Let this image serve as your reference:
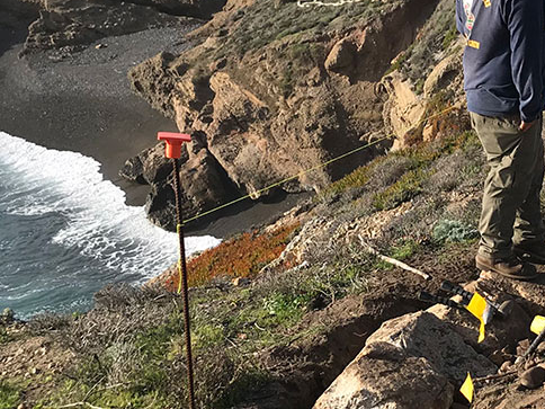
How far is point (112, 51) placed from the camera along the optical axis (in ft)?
91.2

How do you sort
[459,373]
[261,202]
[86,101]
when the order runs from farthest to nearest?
[86,101]
[261,202]
[459,373]

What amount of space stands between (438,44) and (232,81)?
4.93 metres

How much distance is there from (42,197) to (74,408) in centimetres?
1577

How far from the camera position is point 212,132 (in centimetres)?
2093

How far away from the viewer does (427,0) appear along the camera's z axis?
19.7 meters

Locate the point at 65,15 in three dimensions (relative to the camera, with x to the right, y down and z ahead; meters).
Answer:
(-6.16, -5.77, 29.13)

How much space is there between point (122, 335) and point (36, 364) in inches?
38.9

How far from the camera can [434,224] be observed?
288 inches

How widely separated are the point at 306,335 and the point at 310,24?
16183 mm

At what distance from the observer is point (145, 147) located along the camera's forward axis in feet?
74.3

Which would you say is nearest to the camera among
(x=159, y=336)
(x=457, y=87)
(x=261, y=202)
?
(x=159, y=336)

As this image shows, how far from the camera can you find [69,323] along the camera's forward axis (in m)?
7.91

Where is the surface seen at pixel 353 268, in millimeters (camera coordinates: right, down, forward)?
(579, 457, 6610)

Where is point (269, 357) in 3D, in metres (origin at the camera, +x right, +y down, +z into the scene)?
(0.00, 0.87, 5.36)

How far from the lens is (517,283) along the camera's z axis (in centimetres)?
539

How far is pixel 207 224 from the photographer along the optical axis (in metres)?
19.6

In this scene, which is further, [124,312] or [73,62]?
[73,62]

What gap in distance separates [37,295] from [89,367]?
1101cm

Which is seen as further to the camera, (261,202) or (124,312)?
(261,202)

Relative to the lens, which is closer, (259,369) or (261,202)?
(259,369)

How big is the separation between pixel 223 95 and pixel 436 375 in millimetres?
16681

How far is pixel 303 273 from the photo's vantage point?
285 inches
